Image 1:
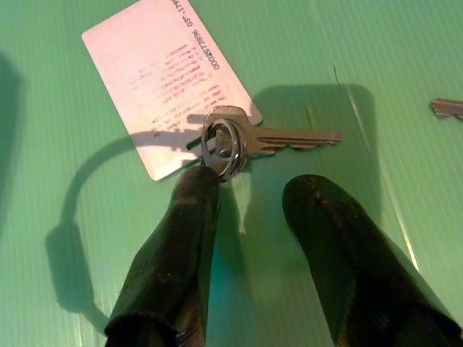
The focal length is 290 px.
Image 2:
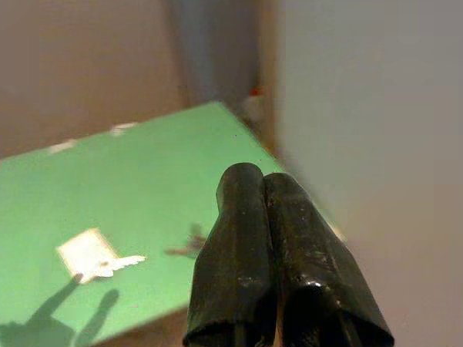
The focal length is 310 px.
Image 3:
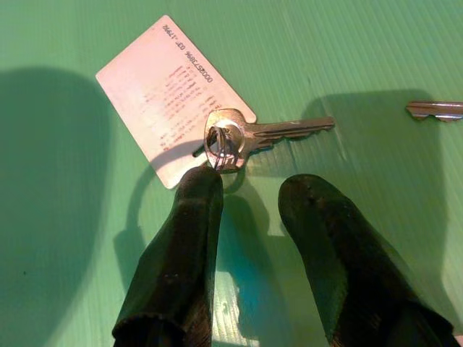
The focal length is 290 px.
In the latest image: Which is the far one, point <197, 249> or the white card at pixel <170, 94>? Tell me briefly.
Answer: The farther one is the white card at pixel <170, 94>.
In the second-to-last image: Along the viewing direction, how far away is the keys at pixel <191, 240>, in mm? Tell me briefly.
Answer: 437 mm from the camera.
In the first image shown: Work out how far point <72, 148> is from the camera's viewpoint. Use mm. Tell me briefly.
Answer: Around 128 mm.
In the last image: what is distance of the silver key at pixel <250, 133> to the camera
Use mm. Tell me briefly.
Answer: The silver key at pixel <250, 133> sits about 117 mm away.
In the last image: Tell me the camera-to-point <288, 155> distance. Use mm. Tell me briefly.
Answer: Approximately 120 mm.
